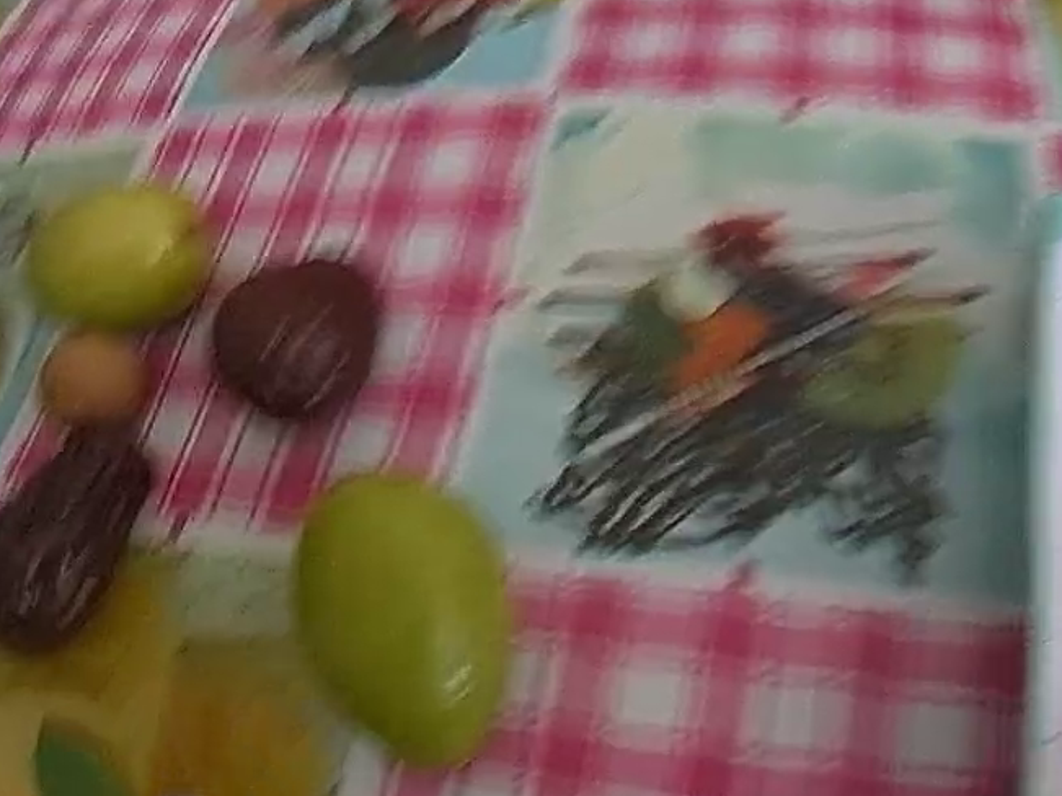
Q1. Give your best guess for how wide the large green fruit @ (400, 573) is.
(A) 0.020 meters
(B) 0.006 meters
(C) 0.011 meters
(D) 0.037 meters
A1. D

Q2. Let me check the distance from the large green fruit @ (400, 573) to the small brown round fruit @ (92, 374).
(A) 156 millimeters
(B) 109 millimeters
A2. B

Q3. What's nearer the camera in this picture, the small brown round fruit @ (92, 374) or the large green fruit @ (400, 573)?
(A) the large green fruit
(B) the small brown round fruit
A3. A

